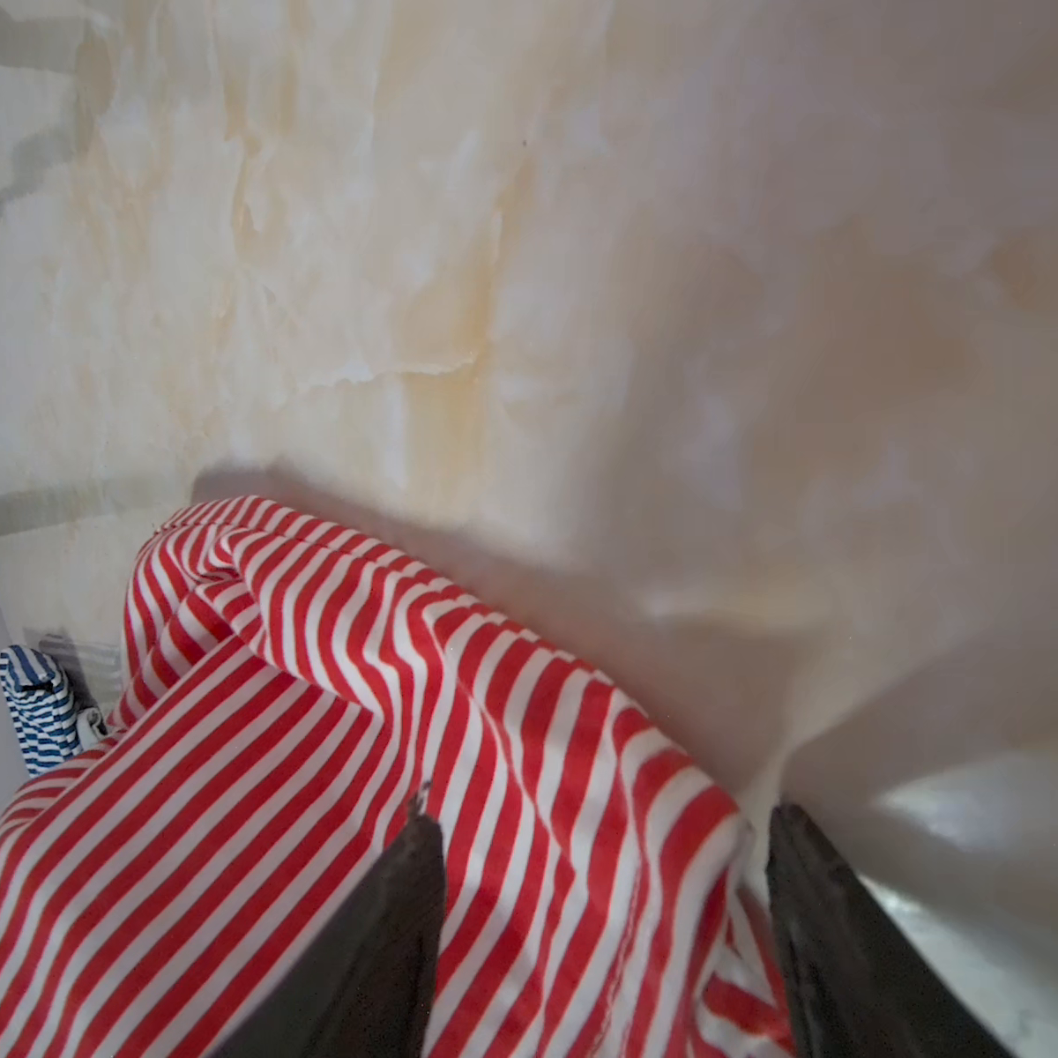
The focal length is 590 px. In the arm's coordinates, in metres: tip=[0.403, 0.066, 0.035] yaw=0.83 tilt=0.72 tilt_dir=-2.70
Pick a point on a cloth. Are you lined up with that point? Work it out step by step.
Cloth: at (330, 685)
Going straight down, the gripper lands at: (619, 820)
Gap right in the picture ≈ -0.094 m
Gap up in the picture ≈ -0.008 m (measured in the arm's xy plane; from this camera angle, the point appears above the landing spot)
Picture right, in the arm's axes = (cos(yaw), sin(yaw)) = (cos(0.83), sin(0.83)) = (0.675, 0.738)
Picture up, in the arm's axes = (-sin(yaw), cos(yaw)) = (-0.738, 0.675)
Move = gap right × picture right + gap up × picture up = -0.094 × (0.675, 0.738) + (-0.008) × (-0.738, 0.675) = (-0.058, -0.075) m
New position = tip + move = (0.403, 0.066) + (-0.058, -0.075) = (0.345, -0.009) m
Distance to move = √((-0.058)² + (-0.075)²) = 0.095 m
Lined up (within 0.02 m)? 0.095 ≥ 0.02, so no
